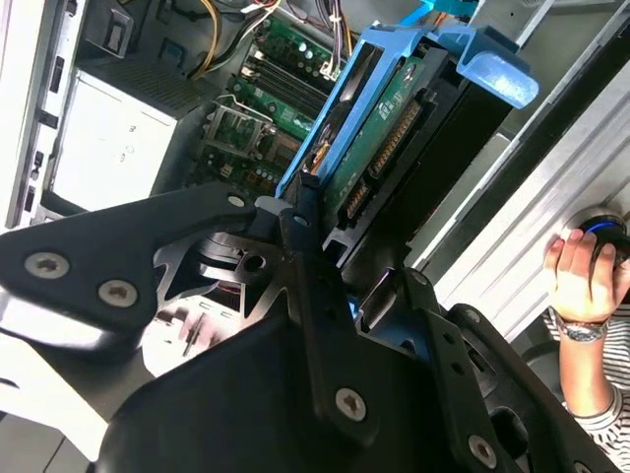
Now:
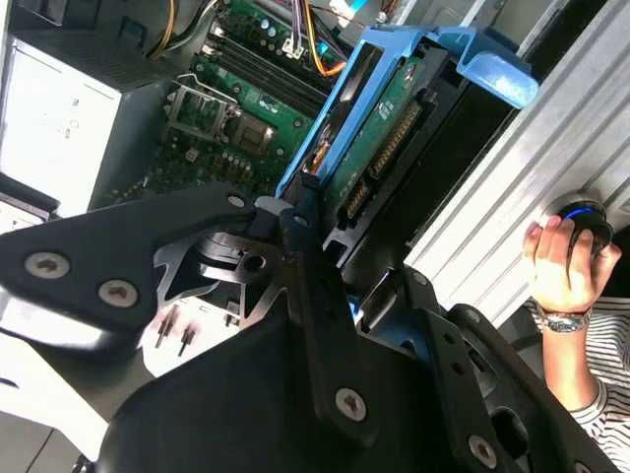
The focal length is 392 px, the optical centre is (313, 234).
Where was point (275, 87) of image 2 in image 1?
[310, 106]
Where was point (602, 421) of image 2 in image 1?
[618, 426]
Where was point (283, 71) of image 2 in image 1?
[319, 92]
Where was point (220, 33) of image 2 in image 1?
[260, 56]
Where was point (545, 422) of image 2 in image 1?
on the gripper
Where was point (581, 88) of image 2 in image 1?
[605, 107]
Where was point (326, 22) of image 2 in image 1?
hidden
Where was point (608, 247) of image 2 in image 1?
[628, 260]
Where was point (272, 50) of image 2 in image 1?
[309, 72]
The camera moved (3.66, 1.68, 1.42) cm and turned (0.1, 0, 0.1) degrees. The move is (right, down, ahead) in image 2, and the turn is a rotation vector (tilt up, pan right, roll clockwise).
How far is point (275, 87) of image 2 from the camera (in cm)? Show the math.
Same point in image 1: (310, 106)
Lens distortion: small
With the camera's turn undone = (310, 106) rotated by (-0.1, 0, -0.1) degrees = (310, 107)
Disparity in x = 310 - 275 = 35 px
Pixels from centre = 310 - 313 = -3 px
Depth = (focal length × move right - pixels from centre × move ahead) / disparity = (392 × 3.66 - (-3) × 1.42) / 35 = (1434.72 - (-4.26)) / 35 = 1438.98 / 35 = 41.1 cm
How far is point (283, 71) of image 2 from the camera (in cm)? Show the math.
Same point in image 1: (319, 92)
Lens distortion: small
With the camera's turn undone = (319, 92) rotated by (-0.1, 0, -0.1) degrees = (319, 93)
Disparity in x = 319 - 283 = 36 px
Pixels from centre = 319 - 313 = 6 px
Depth = (focal length × move right - pixels from centre × move ahead) / disparity = (392 × 3.66 - 6 × 1.42) / 36 = (1434.72 - 8.52) / 36 = 1426.2 / 36 = 39.6 cm
